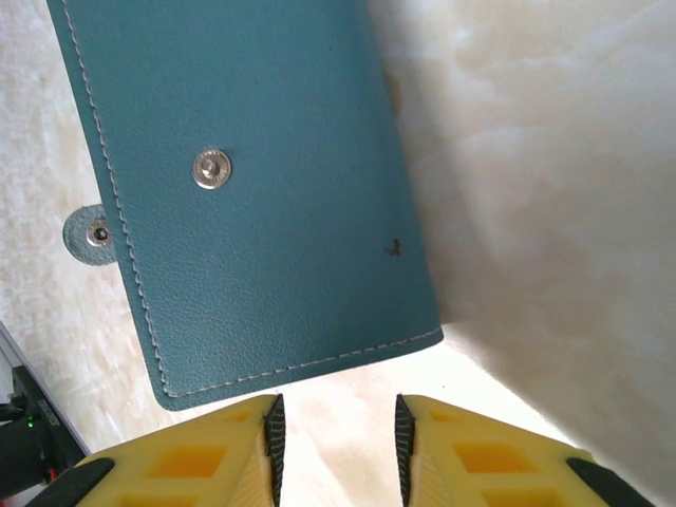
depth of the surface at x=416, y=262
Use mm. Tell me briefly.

Around 96mm.

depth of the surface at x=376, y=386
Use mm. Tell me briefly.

Around 128mm.

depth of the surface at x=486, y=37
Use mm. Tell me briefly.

Around 93mm.

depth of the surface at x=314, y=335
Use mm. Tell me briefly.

Around 96mm.

